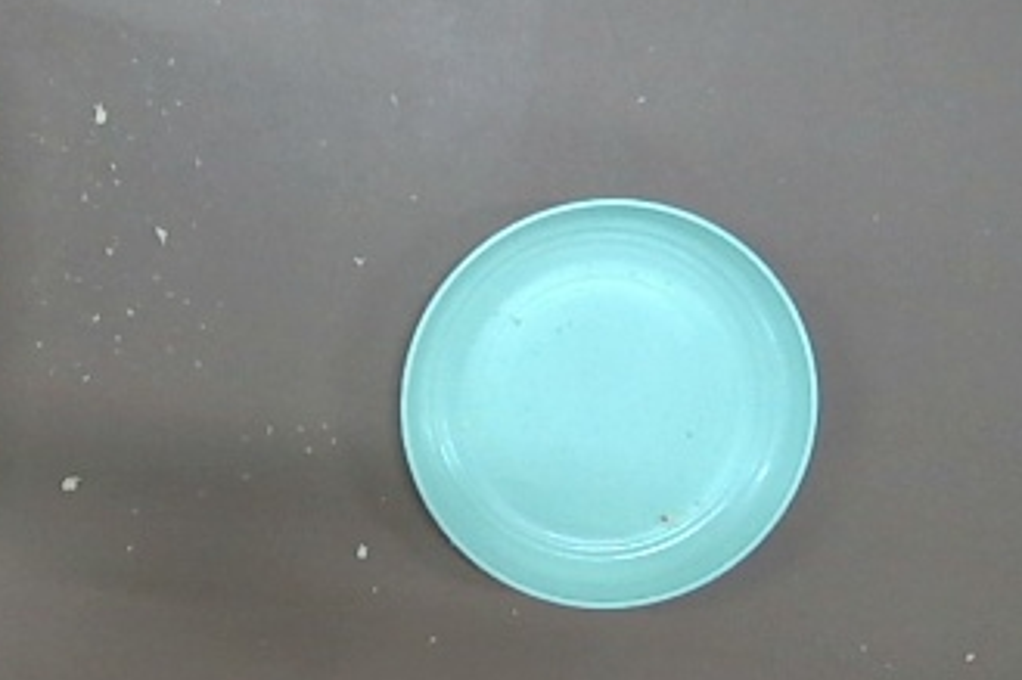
Side to side, the width of the pale mint-green plate at <610, 402> is about 198mm.
